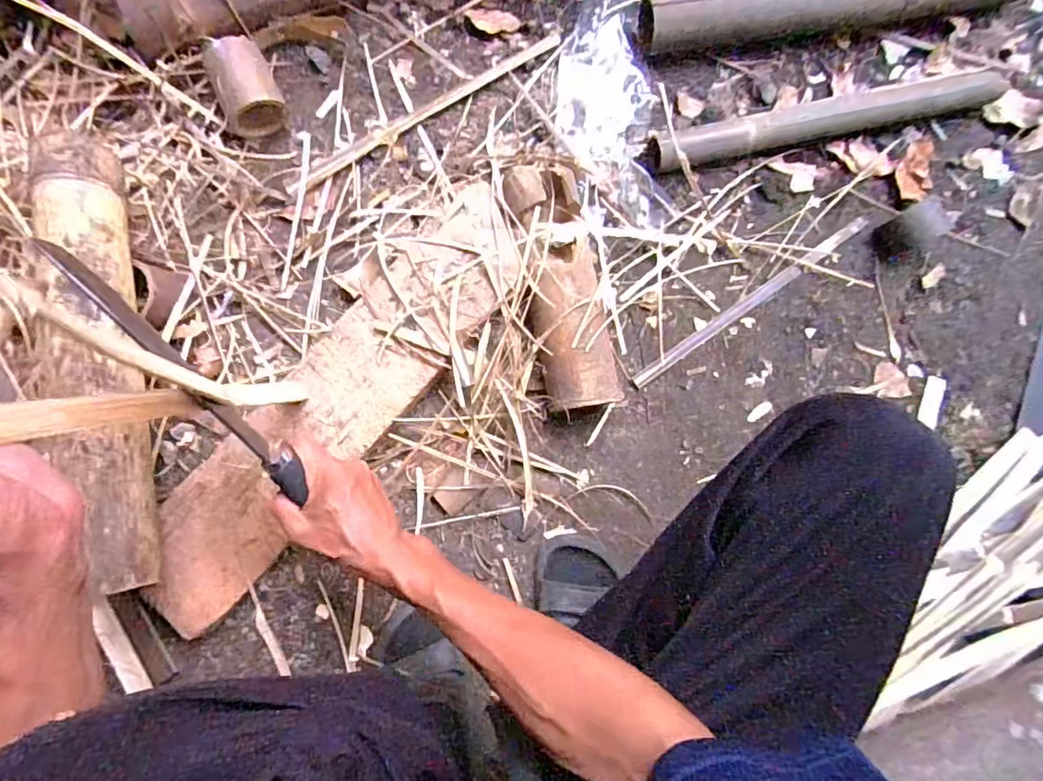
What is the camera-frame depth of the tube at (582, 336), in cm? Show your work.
Edges: (548, 252), (585, 407)
Real span parallel to the image plane ≈ 18.3 cm
Apparent span = sqrt((585 - 548)^2 + (407 - 252)^2) = 159 px
Focal length ≈ 540 px
Depth = focal length * real span / apparent span = 540 * 18.3 / 159 = 62.2 cm
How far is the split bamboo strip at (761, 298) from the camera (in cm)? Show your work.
Edges: (634, 385), (866, 221)
Real span parallel to the image plane ≈ 36.2 cm
Apparent span = sqrt((866 - 634)^2 + (385 - 221)^2) = 284 px
Depth = focal length * real span / apparent span = 540 * 36.2 / 284 = 68.8 cm
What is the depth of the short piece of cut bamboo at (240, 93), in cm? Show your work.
Edges: (225, 36), (264, 136)
Real span parallel to the image plane ≈ 12.5 cm
Apparent span = sqrt((264 - 225)^2 + (136 - 36)^2) = 107 px
Depth = focal length * real span / apparent span = 540 * 12.5 / 107 = 63.1 cm
